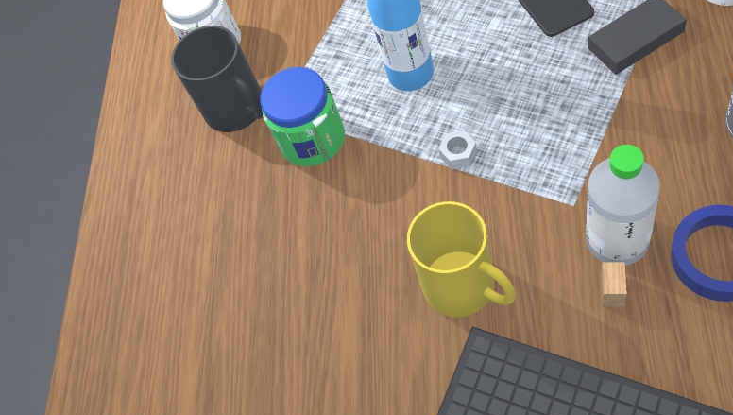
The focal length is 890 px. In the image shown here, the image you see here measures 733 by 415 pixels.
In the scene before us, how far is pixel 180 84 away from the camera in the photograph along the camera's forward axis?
3.911 feet

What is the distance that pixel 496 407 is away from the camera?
0.883m

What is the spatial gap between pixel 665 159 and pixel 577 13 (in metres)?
0.232

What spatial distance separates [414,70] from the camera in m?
1.080

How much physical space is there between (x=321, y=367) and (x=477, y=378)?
6.71 inches

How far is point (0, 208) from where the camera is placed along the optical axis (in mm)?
2064

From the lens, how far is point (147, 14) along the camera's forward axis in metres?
1.269

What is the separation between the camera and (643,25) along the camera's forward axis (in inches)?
41.90

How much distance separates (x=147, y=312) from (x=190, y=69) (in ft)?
1.011

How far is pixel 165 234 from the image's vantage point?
3.540 feet

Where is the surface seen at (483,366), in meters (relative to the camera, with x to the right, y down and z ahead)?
(0.120, 0.163, 0.909)

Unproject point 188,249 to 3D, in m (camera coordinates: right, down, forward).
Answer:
(-0.213, 0.050, 1.063)

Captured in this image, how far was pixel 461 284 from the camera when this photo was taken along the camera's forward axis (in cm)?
88.3

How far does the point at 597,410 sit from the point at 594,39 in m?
0.454

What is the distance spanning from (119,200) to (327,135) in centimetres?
28.5

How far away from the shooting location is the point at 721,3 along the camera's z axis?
42.39 inches

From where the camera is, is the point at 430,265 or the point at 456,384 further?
the point at 430,265

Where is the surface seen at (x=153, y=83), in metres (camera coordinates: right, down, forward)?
(-0.289, -0.168, 1.202)

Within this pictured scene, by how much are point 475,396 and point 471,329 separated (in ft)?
0.241
